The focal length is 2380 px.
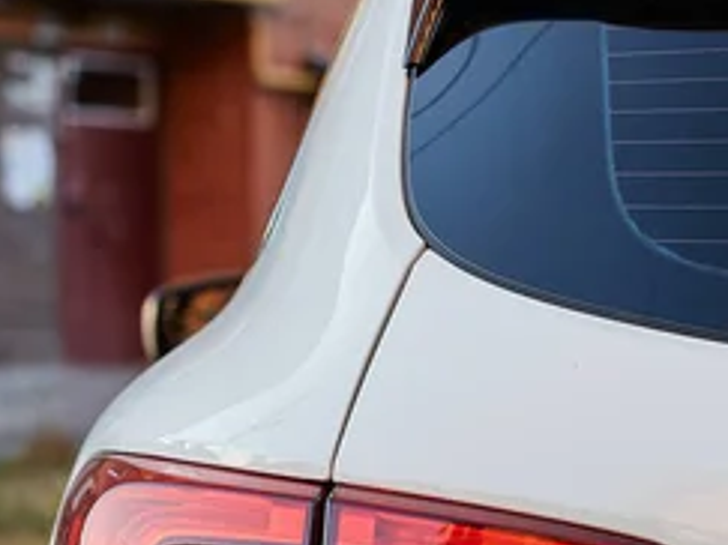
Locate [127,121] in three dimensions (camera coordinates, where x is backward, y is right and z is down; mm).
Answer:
(-20415, -2006, -1289)

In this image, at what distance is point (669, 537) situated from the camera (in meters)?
1.53

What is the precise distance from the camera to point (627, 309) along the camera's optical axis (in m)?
1.65

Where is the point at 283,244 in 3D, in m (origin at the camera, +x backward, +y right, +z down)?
(-1.98, -0.07, -0.02)

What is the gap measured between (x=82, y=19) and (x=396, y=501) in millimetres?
18086

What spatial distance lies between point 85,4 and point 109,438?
1775 cm

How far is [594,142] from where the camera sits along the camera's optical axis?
1818mm

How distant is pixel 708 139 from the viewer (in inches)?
71.5

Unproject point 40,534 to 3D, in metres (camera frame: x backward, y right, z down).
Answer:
(-9.90, -1.31, 1.07)

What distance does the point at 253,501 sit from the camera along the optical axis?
165 cm

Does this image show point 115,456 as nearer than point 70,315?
Yes

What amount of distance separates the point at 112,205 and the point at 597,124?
18.5 metres

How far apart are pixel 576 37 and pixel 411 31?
15cm

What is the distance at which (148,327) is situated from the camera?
3043mm

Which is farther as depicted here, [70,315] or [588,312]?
[70,315]

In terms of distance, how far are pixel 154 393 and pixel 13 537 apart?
26.9ft

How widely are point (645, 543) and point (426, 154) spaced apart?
45 centimetres

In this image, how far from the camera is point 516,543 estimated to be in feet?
5.14

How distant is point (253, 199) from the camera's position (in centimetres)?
2073

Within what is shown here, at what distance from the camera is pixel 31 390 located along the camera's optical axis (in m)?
18.8
